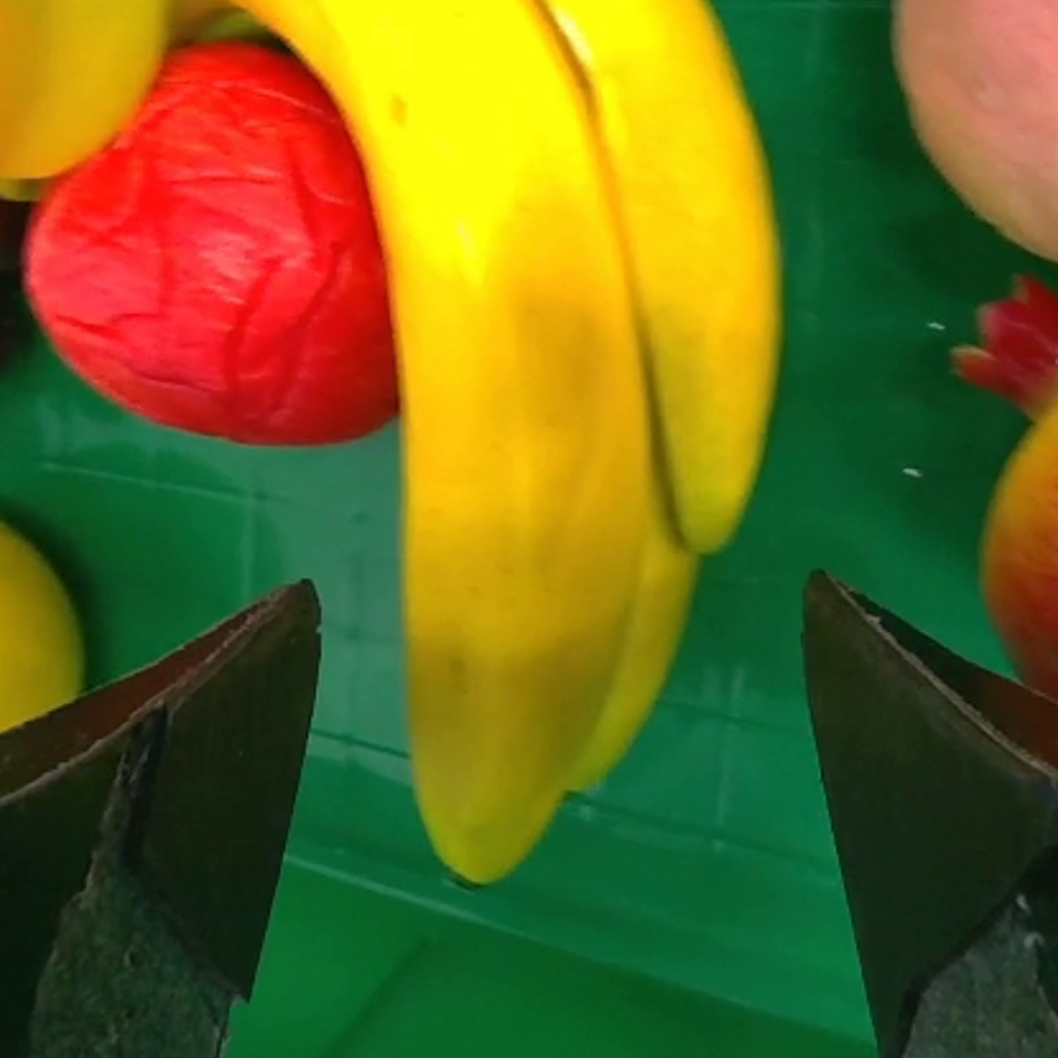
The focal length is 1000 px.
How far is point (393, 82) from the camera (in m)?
0.122
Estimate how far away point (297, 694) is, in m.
0.132
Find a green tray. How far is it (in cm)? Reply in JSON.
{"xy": [671, 947], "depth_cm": 19.9}
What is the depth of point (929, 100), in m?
0.123
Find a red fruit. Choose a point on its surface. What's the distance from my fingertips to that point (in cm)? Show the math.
Where the fingertips would meet: pixel (559, 605), depth ≈ 14.9 cm
Red fruit: pixel (207, 266), depth ≈ 14.5 cm
Forward = object depth - fingertip depth = 14.5 - 14.9 = -0.4 cm
Right of the fingertips ≈ -5.1 cm
Down from the fingertips ≈ -5.0 cm
Total distance = √(forward² + right² + down²) = √((-0.4)² + (-5.1)² + (-5.0)²) = 7.2 cm
